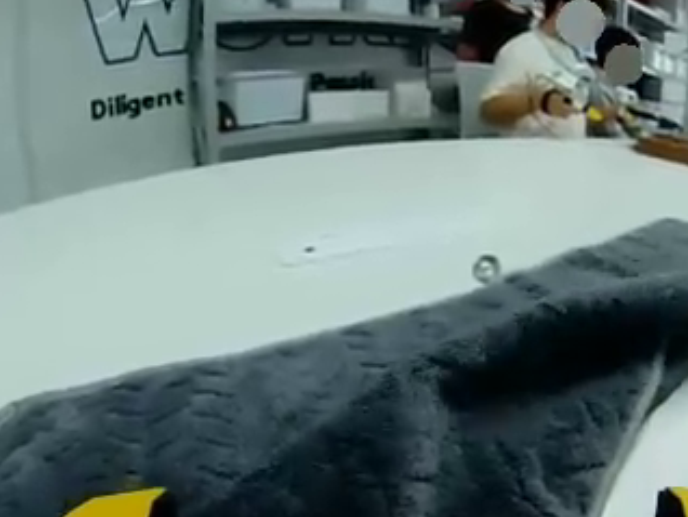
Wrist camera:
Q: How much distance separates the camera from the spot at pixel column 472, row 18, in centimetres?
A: 193
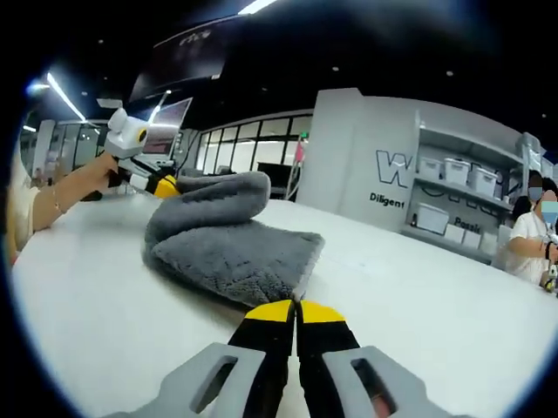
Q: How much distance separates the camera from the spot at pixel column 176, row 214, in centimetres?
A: 20
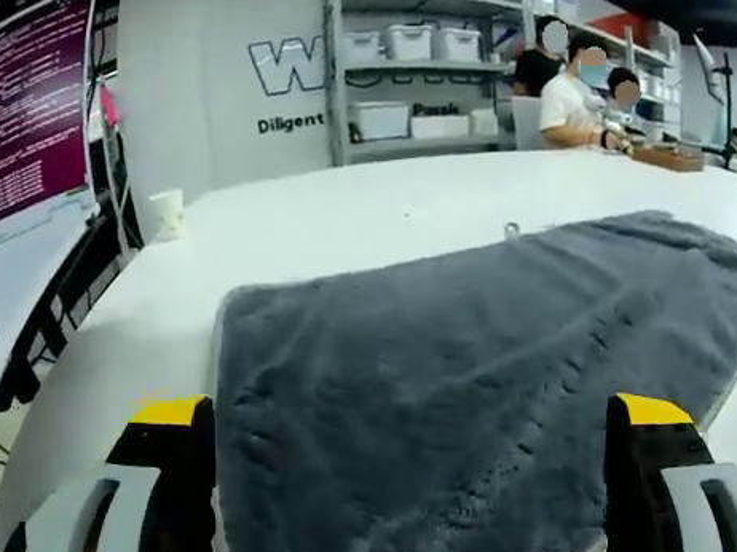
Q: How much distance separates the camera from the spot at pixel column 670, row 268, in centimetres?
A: 27
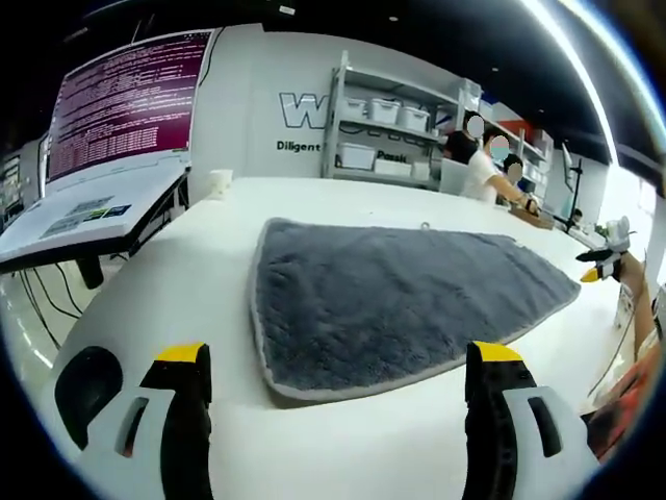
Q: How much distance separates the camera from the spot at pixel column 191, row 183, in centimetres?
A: 213
